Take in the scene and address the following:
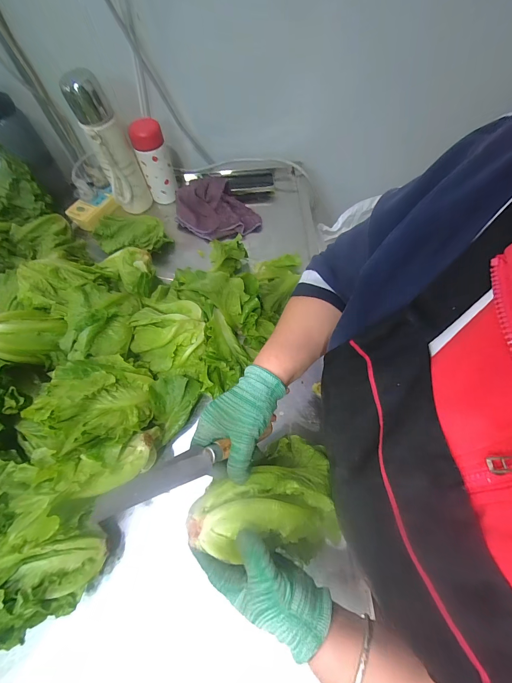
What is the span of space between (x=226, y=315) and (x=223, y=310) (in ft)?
0.03

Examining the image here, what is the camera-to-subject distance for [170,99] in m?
0.62

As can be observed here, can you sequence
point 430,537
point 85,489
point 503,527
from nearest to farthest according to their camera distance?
1. point 503,527
2. point 430,537
3. point 85,489

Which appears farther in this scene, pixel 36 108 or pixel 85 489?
pixel 36 108

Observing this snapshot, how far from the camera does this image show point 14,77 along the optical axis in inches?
21.98

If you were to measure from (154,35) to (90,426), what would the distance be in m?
0.84

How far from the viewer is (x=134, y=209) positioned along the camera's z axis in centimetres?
68.9

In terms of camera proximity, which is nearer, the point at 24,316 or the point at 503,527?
the point at 503,527

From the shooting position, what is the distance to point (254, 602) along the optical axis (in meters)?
0.27

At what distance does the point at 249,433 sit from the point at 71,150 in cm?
79.0

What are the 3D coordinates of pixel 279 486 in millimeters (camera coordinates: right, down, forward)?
(24, 149, 303)

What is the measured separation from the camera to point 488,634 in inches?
6.39

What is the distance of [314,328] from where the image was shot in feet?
1.12

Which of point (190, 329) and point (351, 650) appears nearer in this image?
point (351, 650)

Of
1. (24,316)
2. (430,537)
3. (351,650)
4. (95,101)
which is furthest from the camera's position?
(95,101)

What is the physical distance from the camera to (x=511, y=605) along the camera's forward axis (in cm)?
15.3

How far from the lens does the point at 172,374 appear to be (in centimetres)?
47.9

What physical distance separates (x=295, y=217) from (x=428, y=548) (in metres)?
0.72

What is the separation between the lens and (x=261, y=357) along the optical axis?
0.34m

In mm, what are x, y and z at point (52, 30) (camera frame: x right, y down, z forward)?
(-372, -569, 540)

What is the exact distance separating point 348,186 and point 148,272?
0.62 m

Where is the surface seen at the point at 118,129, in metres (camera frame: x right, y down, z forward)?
(-0.260, -0.401, 0.560)

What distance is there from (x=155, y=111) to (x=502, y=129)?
696mm
